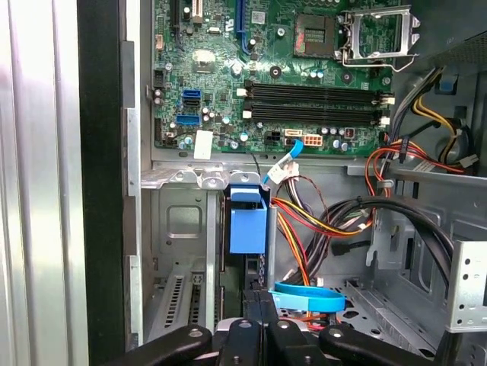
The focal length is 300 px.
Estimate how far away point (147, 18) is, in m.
0.27
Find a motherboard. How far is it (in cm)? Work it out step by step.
Pixel: (249, 72)
Endpoints: (154, 73), (391, 78)
Span in pixels = √((391 - 154)² + (78 - 73)²) = 237 px
Actual span ≈ 24.3 cm
Distance from the camera = focal length · actual span / span in pixels = 300 · 24.3 / 237 = 30.8 cm
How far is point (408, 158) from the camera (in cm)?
29.3
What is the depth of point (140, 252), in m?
0.16
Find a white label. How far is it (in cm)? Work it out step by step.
Pixel: (203, 142)
Endpoints: (201, 158), (205, 131)
Span in pixels = √((205 - 201)² + (158 - 131)²) = 27 px
Actual span ≈ 2.3 cm
Distance from the camera = focal length · actual span / span in pixels = 300 · 2.3 / 27 = 25.6 cm
